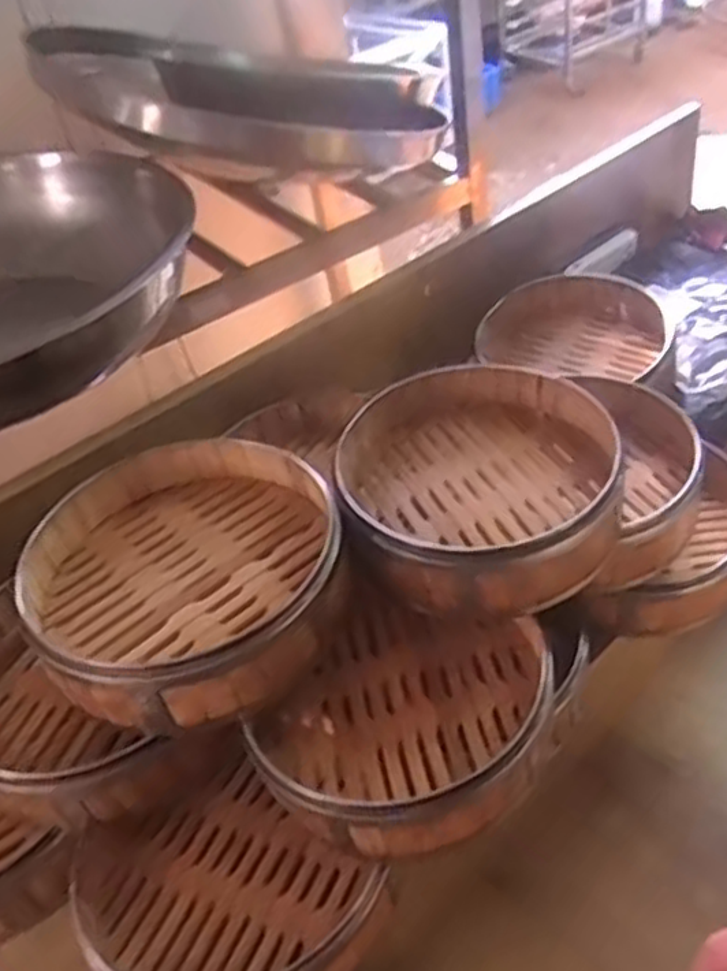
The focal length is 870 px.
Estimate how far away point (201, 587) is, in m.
0.579
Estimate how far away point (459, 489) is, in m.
0.637
